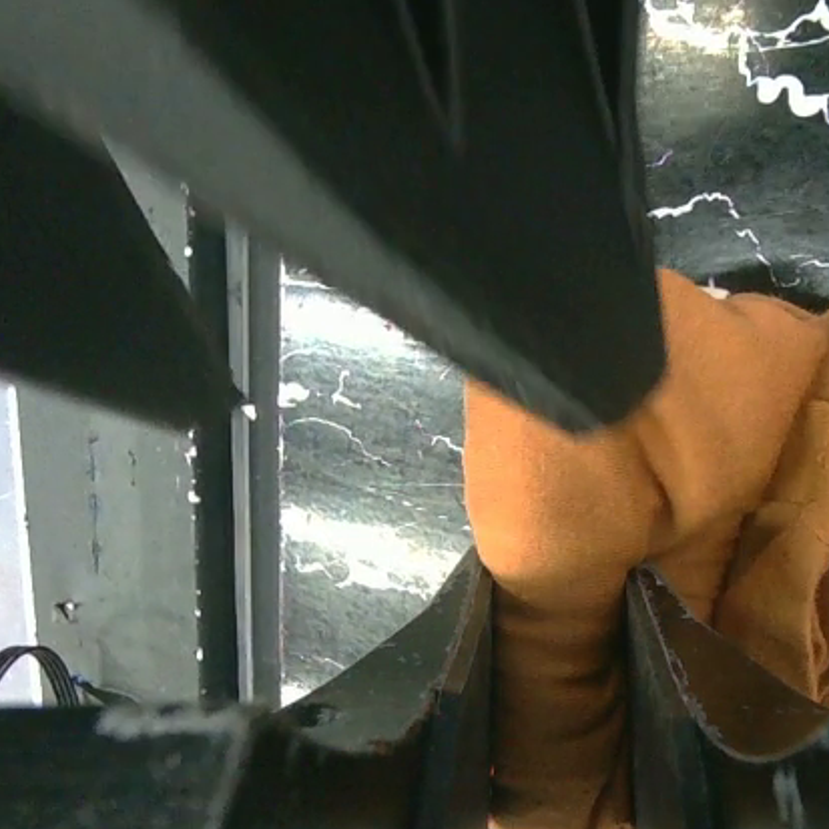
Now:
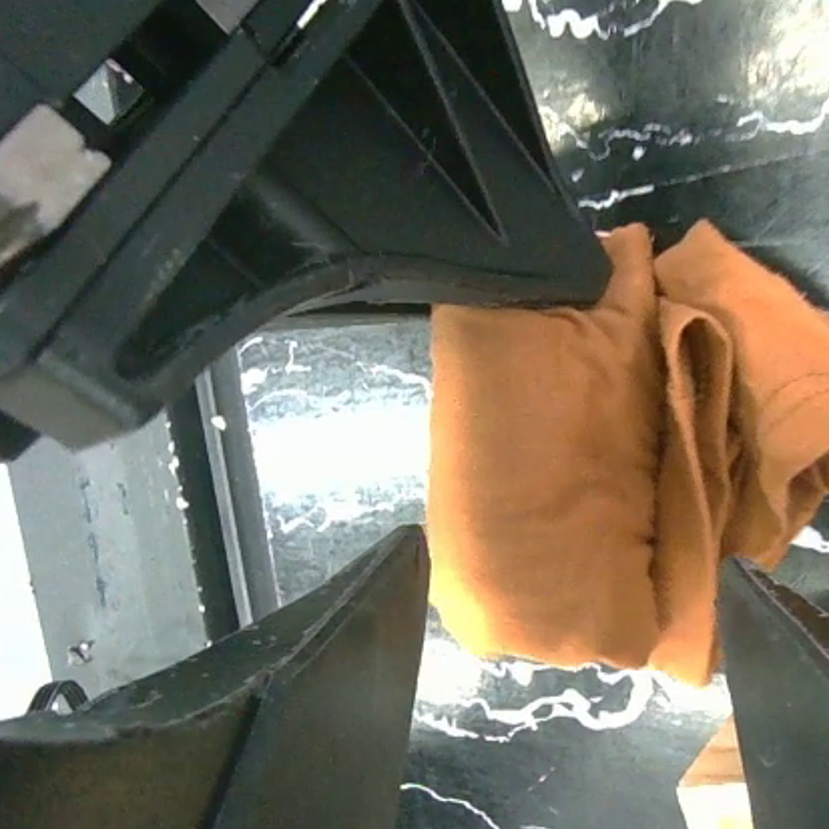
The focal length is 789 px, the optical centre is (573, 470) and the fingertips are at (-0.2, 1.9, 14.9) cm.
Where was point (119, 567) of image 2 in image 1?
[117, 537]
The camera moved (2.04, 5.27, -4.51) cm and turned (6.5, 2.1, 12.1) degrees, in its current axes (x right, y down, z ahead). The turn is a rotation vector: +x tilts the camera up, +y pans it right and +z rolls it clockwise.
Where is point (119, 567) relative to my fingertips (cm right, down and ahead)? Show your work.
Same point in image 1: (117, 537)
Lens distortion: small
With the camera's turn undone = (117, 537) rotated by (-6.5, -2.1, -12.1) degrees = (102, 733)
Disparity in y = 733 - 567 = 166 px
Pixels from centre = 733 - 470 = 263 px
Depth = (focal length · move down - pixels from centre · move ahead) / disparity = (789 · 5.27 - 263 · (-4.51)) / 166 = (4158.03 - (-1186.13)) / 166 = 5344.16 / 166 = 32.2 cm
Right of the camera ≈ -18.8 cm
Down from the camera ≈ 4.0 cm
From the fingertips = (right, down, depth) - fingertips = (-18.8, 4.0, 32.2) - (-0.2, 1.9, 14.9) = (-18.6, 2.1, 17.3) cm
Between the fingers? no
